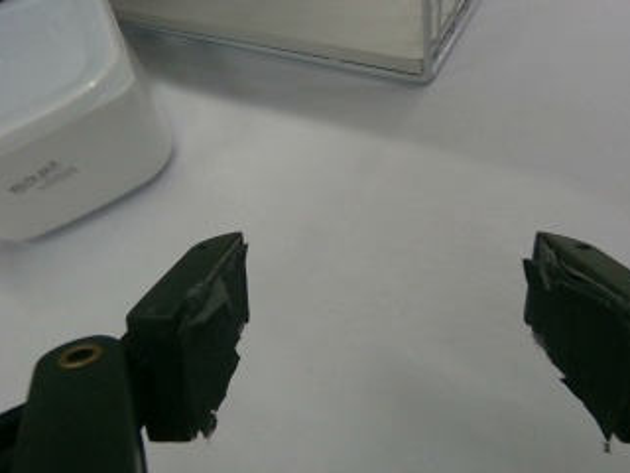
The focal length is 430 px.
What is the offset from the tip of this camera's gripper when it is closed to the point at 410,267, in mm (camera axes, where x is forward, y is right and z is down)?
(69, 22, 7)

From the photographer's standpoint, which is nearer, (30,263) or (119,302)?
(119,302)

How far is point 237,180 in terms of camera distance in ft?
0.752

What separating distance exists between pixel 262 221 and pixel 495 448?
0.137 m

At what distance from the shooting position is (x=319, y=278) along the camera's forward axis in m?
0.188

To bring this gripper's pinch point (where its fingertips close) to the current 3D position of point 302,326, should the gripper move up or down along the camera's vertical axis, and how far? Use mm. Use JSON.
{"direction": "down", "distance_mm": 31}

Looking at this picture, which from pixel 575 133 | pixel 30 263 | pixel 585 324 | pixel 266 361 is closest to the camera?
pixel 585 324

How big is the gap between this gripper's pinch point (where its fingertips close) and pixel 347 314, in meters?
0.070

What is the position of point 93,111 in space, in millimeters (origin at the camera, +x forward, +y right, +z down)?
(204, -101, -57)

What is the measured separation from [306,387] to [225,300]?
0.303 ft

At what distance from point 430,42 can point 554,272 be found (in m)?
0.169

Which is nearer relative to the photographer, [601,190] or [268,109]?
[601,190]

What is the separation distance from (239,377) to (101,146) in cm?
13.1

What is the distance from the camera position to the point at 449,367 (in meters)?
0.156

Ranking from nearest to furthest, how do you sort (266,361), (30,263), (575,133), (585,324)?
(585,324), (266,361), (575,133), (30,263)

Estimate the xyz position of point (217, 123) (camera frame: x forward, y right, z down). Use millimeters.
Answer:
(256, -56, -66)

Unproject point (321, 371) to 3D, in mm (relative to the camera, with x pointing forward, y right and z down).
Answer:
(167, 3, 53)

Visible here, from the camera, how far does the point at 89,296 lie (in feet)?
0.697

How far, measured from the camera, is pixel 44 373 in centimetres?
6.5

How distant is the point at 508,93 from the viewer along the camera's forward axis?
0.713ft

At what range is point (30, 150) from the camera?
0.666ft

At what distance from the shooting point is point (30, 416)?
5.7 centimetres

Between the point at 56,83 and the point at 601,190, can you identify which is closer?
the point at 601,190

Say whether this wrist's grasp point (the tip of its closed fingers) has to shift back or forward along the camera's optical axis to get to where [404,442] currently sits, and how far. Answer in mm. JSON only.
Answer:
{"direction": "forward", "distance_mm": 36}

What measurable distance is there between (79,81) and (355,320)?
16.0 centimetres

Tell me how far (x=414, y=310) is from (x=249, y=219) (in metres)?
0.092

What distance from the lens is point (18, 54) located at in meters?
0.217
